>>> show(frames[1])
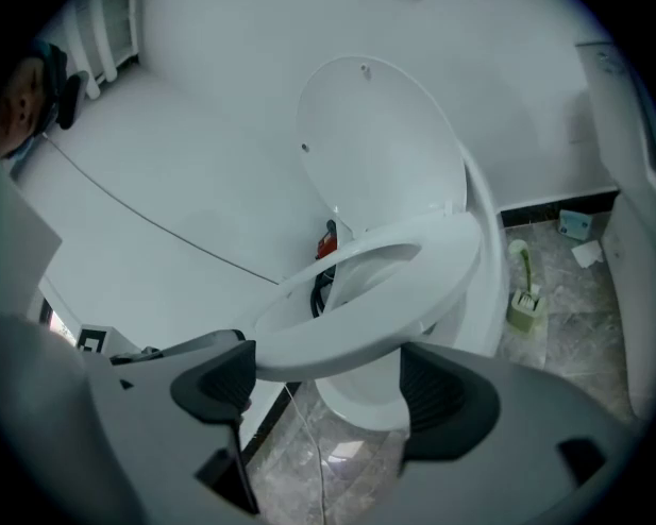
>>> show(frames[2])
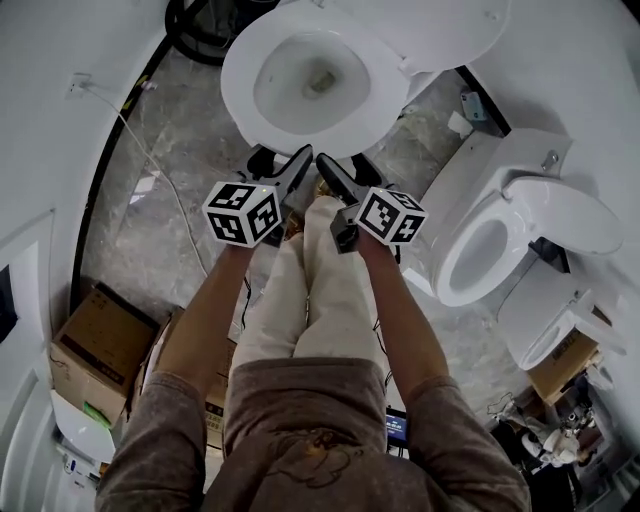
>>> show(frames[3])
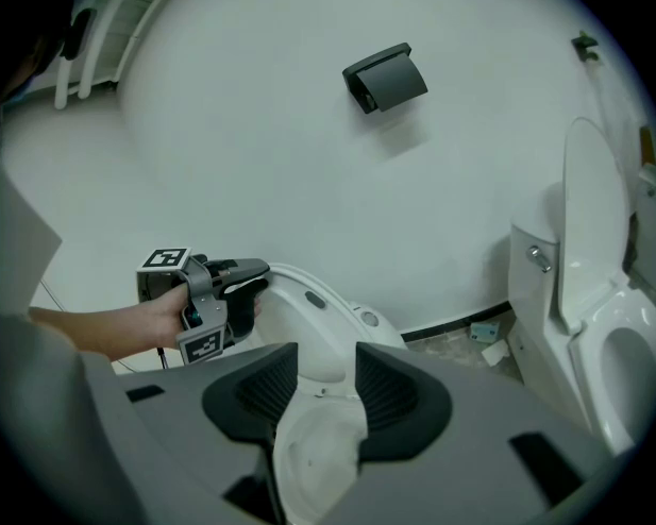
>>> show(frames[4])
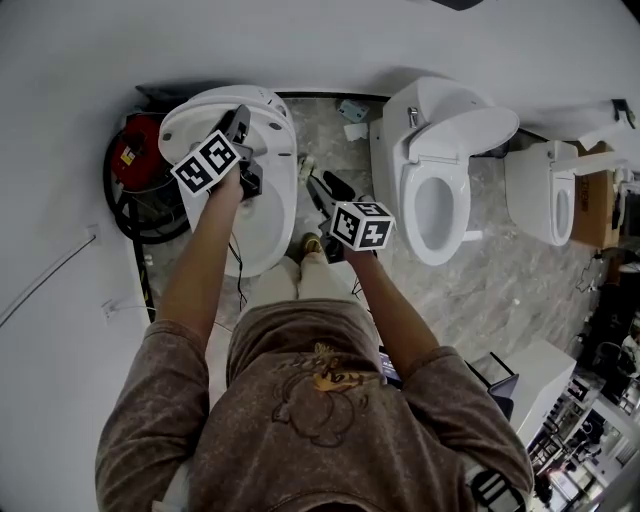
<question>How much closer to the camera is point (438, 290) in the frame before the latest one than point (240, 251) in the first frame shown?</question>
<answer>166 millimetres</answer>
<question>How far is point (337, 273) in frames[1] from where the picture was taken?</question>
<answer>469 millimetres</answer>
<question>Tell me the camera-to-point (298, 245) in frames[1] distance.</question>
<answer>918 millimetres</answer>
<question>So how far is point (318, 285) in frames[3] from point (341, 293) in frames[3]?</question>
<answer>450 millimetres</answer>
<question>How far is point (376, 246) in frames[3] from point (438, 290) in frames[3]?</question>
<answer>336 millimetres</answer>
